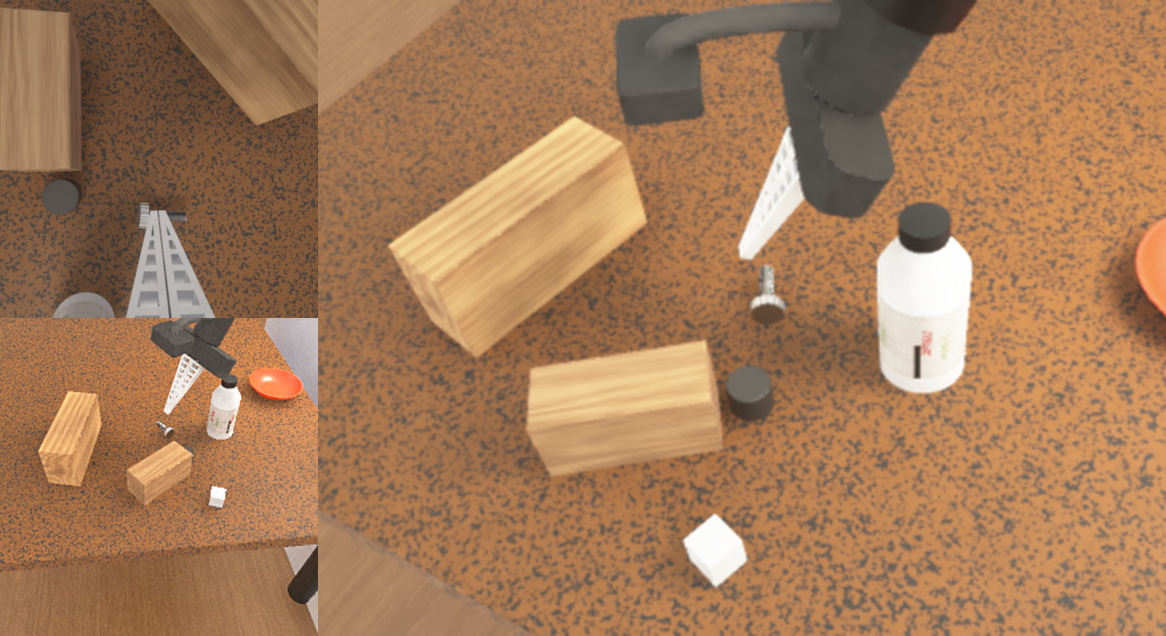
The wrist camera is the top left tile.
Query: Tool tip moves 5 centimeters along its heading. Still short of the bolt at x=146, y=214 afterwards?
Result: no
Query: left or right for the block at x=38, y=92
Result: left
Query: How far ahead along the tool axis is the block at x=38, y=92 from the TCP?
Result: 4.2 centimeters
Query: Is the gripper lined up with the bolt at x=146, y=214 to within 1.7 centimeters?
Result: no
